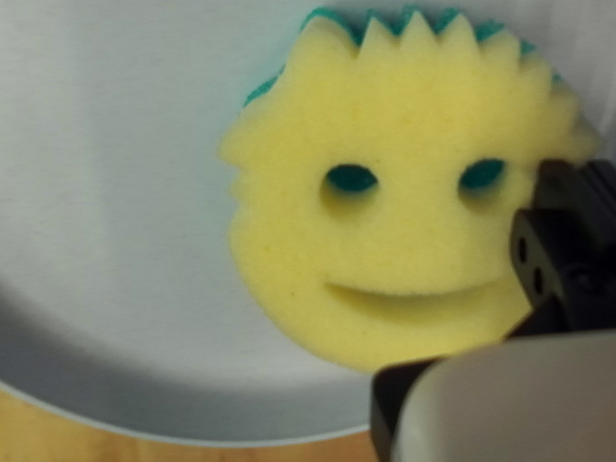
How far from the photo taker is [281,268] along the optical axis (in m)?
0.160

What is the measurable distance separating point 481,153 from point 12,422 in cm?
20.3

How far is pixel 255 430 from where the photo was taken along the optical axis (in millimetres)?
224

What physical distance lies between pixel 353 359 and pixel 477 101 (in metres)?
0.078

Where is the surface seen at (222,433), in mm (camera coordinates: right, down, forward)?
(-31, 73, 221)

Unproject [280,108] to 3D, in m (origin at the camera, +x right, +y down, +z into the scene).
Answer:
(-0.006, -0.029, 0.143)

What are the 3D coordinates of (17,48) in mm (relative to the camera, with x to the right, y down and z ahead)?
(-79, -50, 167)

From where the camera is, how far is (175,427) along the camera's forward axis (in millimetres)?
218

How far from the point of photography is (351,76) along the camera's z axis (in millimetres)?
140

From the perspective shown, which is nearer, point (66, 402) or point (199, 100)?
point (199, 100)

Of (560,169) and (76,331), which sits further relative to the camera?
(76,331)

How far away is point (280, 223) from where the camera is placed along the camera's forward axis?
0.155m

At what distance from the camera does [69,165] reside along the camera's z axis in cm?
18.5

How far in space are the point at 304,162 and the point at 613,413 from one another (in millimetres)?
96

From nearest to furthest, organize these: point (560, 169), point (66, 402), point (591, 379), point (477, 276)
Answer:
point (591, 379) < point (560, 169) < point (477, 276) < point (66, 402)

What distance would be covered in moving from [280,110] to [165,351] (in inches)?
4.63

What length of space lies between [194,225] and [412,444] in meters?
0.141

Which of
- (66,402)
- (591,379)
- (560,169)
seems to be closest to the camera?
(591,379)

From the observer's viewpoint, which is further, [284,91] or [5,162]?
[5,162]

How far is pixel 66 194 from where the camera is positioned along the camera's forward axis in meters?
0.190

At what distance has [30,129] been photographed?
0.178 meters

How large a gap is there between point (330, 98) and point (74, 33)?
0.252ft

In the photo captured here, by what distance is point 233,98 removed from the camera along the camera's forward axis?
180mm
